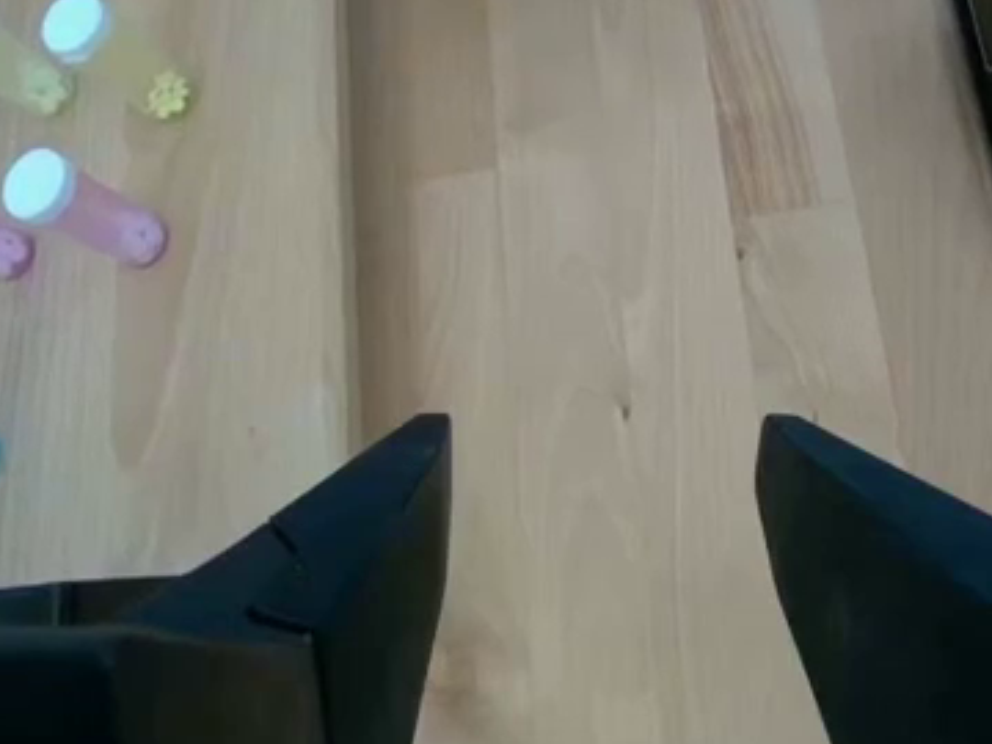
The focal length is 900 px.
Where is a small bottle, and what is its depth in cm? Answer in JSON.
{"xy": [56, 197], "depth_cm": 31.3}
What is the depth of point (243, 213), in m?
0.361
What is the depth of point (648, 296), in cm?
35.2
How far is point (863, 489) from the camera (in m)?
0.084
